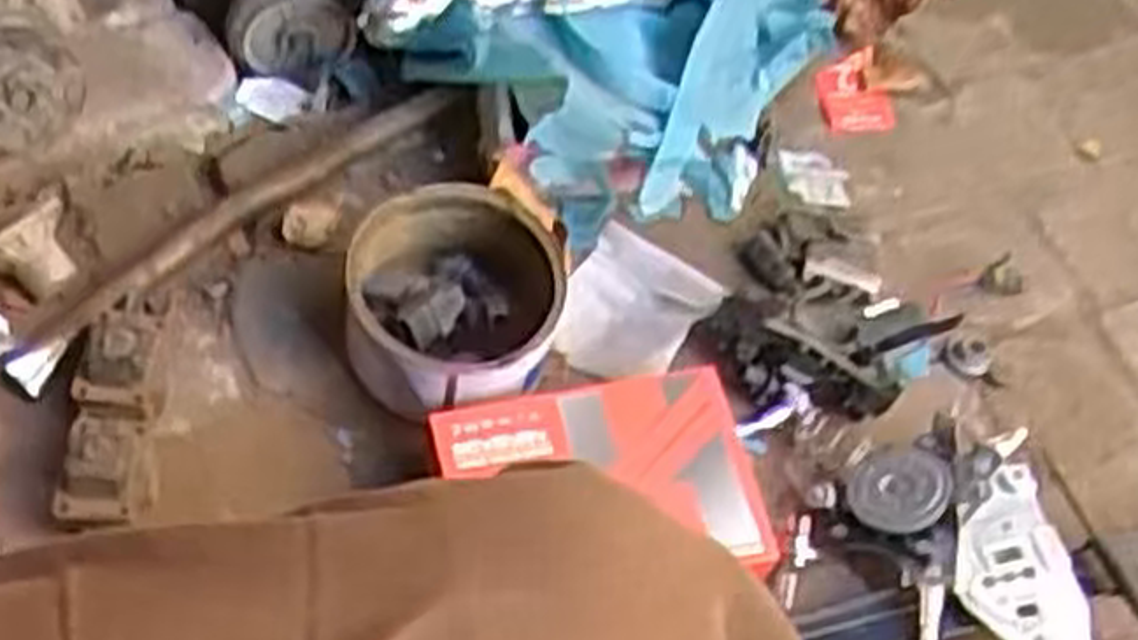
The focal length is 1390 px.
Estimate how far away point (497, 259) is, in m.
0.936
